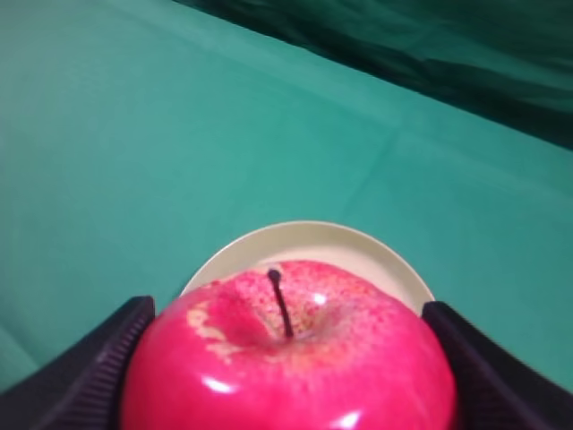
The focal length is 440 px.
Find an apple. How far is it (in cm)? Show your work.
Position in the image: (315, 351)
Edges: (138, 345), (439, 345)
Apparent size = 439 - 138 = 301 px
Actual size ≈ 6.5 cm
Distance from the camera = focal length · actual size / apparent size = 440 · 6.5 / 301 = 9.5 cm
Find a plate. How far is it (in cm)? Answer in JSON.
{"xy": [338, 245], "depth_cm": 31.3}
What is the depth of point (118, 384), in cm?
9.4
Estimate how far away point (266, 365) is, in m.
0.085
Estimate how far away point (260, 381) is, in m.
0.082
